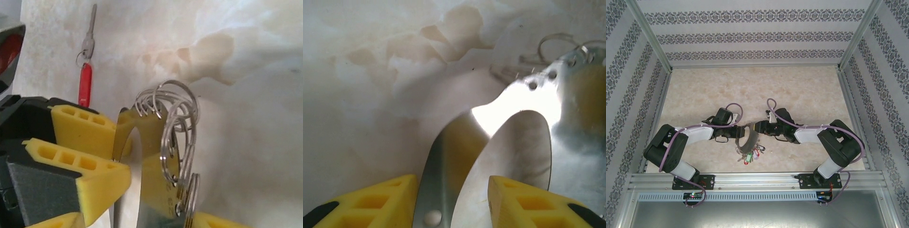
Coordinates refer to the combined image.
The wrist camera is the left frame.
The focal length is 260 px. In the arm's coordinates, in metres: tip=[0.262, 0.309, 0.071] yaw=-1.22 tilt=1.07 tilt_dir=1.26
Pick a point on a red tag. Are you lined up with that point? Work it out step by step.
Red tag: pixel (85, 84)
Going straight down, the gripper lands at: (154, 221)
Offset right in the picture ≈ -0.158 m
Offset up in the picture ≈ 0.097 m
Picture right, in the arm's axes = (cos(yaw), sin(yaw)) = (cos(-1.22), sin(-1.22)) = (0.344, -0.939)
Picture up, in the arm's axes = (-sin(yaw), cos(yaw)) = (0.939, 0.344)
Move = offset right × picture right + offset up × picture up = -0.158 × (0.344, -0.939) + 0.097 × (0.939, 0.344) = (0.037, 0.182) m
New position = tip + move = (0.262, 0.309) + (0.037, 0.182) = (0.299, 0.491) m
Length of the move = √(0.037² + 0.182²) = 0.186 m
Lined up (within 0.02 m)? 0.186 ≥ 0.02, so no
